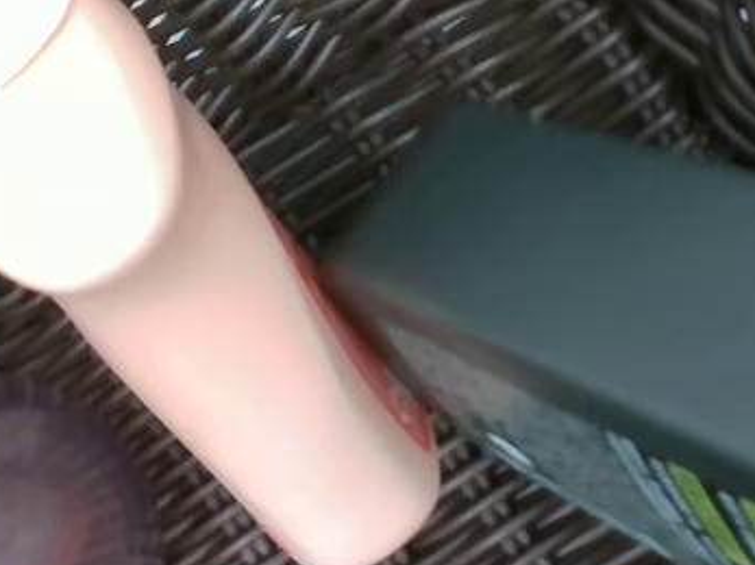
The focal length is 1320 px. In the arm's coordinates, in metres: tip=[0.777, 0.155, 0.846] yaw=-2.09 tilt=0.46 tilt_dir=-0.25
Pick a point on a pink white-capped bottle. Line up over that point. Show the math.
Pink white-capped bottle: pixel (166, 272)
Going straight down, the gripper lands at: (416, 433)
Error right in the image ≈ -0.029 m
Error up in the image ≈ 0.025 m
Image right, in the arm's axes = (cos(yaw), sin(yaw)) = (cos(-2.09), sin(-2.09)) = (-0.496, -0.868)
Image up, in the arm's axes = (-sin(yaw), cos(yaw)) = (0.868, -0.496)
Move = error right × image right + error up × image up = -0.029 × (-0.496, -0.868) + 0.025 × (0.868, -0.496) = (0.036, 0.013) m
Goal = tip + move = (0.777, 0.155) + (0.036, 0.013) = (0.813, 0.168) m
Length of the move = √(0.036² + 0.013²) = 0.038 m
Lined up before the move (within 0.02 m)? 0.038 ≥ 0.02, so no
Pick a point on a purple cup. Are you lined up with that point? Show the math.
Purple cup: pixel (35, 533)
Going straight down, the gripper lands at: (416, 433)
Error right in the image ≈ -0.051 m
Error up in the image ≈ -0.011 m
Image right, in the arm's axes = (cos(yaw), sin(yaw)) = (cos(-2.09), sin(-2.09)) = (-0.496, -0.868)
Image up, in the arm's axes = (-sin(yaw), cos(yaw)) = (0.868, -0.496)
Move = error right × image right + error up × image up = -0.051 × (-0.496, -0.868) + (-0.011) × (0.868, -0.496) = (0.016, 0.050) m
Goal = tip + move = (0.777, 0.155) + (0.016, 0.050) = (0.793, 0.205) m
Length of the move = √(0.016² + 0.050²) = 0.052 m
Lined up (within 0.02 m)? 0.052 ≥ 0.02, so no
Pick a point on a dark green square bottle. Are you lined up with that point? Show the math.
Dark green square bottle: pixel (645, 318)
Going straight down, the gripper lands at: (416, 433)
Error right in the image ≈ 0.029 m
Error up in the image ≈ 0.019 m
Image right, in the arm's axes = (cos(yaw), sin(yaw)) = (cos(-2.09), sin(-2.09)) = (-0.496, -0.868)
Image up, in the arm's axes = (-sin(yaw), cos(yaw)) = (0.868, -0.496)
Move = error right × image right + error up × image up = 0.029 × (-0.496, -0.868) + 0.019 × (0.868, -0.496) = (0.002, -0.035) m
Goal = tip + move = (0.777, 0.155) + (0.002, -0.035) = (0.779, 0.120) m
Length of the move = √(0.002² + (-0.035)²) = 0.035 m
Lined up (within 0.02 m)? 0.035 ≥ 0.02, so no
